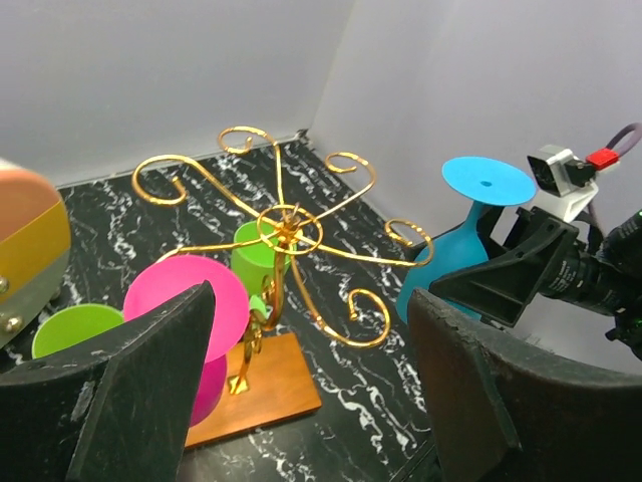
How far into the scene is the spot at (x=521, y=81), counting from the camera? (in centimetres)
65.5
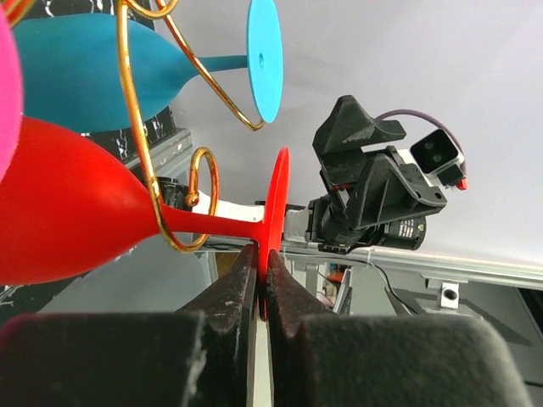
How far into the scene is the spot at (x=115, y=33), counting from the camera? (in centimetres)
20.2
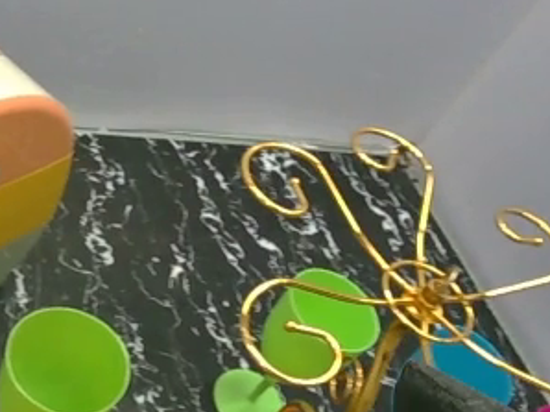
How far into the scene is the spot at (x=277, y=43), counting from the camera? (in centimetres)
93.6
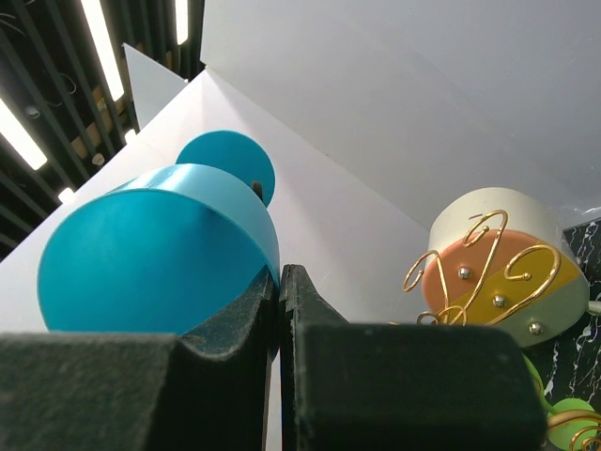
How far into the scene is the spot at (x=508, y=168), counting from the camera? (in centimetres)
78.3
